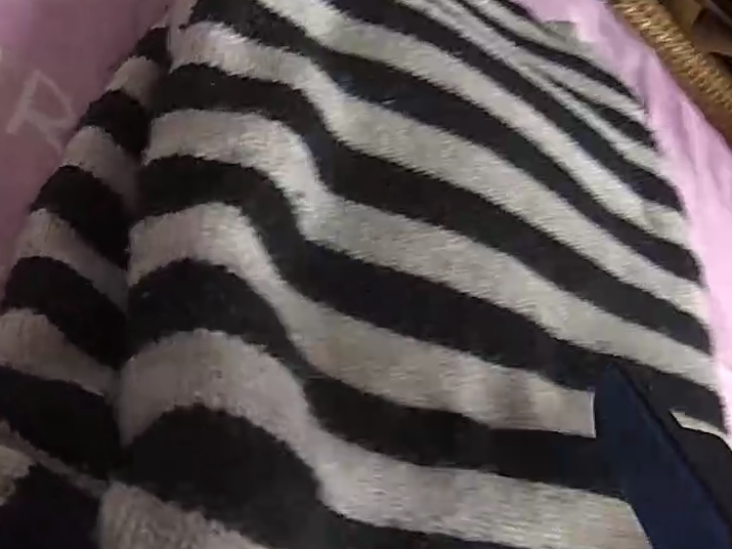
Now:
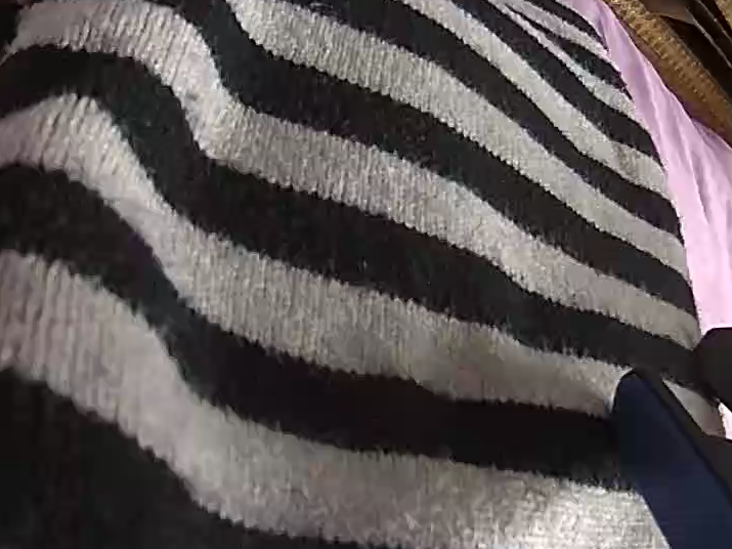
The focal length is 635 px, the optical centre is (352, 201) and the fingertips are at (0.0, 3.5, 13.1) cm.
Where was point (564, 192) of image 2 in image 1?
[594, 252]
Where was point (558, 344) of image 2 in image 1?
[583, 384]
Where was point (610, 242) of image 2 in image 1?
[634, 293]
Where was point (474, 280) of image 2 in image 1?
[516, 334]
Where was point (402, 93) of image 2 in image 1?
[459, 178]
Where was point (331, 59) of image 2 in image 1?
[402, 152]
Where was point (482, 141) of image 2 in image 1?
[525, 214]
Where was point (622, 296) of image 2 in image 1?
[643, 340]
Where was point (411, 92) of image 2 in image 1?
[466, 176]
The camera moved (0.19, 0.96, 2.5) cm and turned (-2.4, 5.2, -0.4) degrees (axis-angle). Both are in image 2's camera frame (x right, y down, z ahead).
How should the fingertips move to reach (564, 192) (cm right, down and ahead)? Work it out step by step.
Match in image 1: (594, 252)
Lens distortion: too large to triangulate
Depth by eye ≈ 14.8 cm
Right of the camera ≈ 5.2 cm
Down from the camera ≈ -0.2 cm
Offset = (right, down, depth) − fingertips = (5.2, -0.2, 14.8) − (0.0, 3.5, 13.1) = (5.2, -3.7, 1.7) cm
Between the fingers? no
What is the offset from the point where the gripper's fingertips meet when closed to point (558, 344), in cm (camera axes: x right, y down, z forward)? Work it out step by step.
Match in image 1: (583, 384)
Lens distortion: too large to triangulate
Depth by eye ≈ 11.8 cm
Right of the camera ≈ 4.1 cm
Down from the camera ≈ 2.8 cm
Offset = (right, down, depth) − fingertips = (4.1, 2.8, 11.8) − (0.0, 3.5, 13.1) = (4.1, -0.7, -1.3) cm
Between the fingers? maybe
